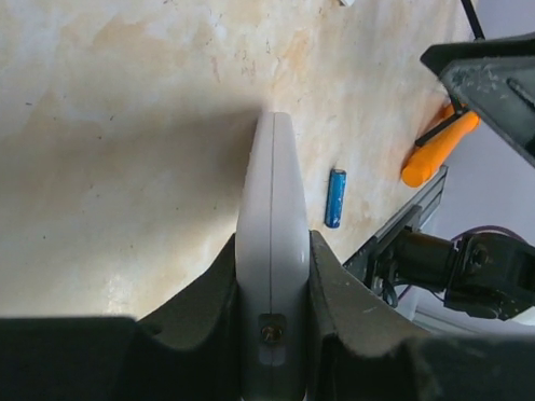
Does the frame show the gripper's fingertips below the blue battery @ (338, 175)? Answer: Yes.
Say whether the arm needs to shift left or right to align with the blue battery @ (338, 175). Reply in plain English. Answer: Right, that's it.
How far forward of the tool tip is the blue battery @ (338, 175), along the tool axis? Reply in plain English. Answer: Still 12.8 cm.
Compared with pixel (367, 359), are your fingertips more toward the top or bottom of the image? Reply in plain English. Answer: The fingertips are nearer the top of the image than pixel (367, 359).
